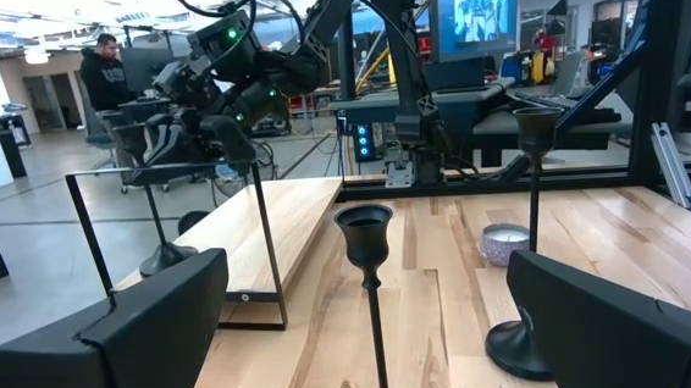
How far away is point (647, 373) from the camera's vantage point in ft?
0.219

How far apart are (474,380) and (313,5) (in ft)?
1.656

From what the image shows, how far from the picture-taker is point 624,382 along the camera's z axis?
0.072 meters

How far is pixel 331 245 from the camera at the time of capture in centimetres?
67.0

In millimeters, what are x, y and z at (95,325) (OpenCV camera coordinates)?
(-40, 21, 62)

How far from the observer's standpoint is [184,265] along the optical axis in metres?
0.090

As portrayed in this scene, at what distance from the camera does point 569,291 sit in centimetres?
8.4

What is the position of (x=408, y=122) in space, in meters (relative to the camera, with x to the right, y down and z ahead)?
(0.113, -0.128, 0.718)

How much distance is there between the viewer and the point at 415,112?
702 mm

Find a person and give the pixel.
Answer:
[99,64]

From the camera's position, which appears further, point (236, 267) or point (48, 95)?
point (48, 95)

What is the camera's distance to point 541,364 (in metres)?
0.365

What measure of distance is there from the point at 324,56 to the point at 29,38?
554.9 centimetres

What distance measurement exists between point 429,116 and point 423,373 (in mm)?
470

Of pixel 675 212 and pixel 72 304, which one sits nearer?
pixel 675 212

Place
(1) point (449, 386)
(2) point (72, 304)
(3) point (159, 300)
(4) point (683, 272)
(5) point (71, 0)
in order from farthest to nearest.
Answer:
1. (5) point (71, 0)
2. (2) point (72, 304)
3. (4) point (683, 272)
4. (1) point (449, 386)
5. (3) point (159, 300)

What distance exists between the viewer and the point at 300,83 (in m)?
0.524

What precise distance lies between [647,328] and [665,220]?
75.2 cm
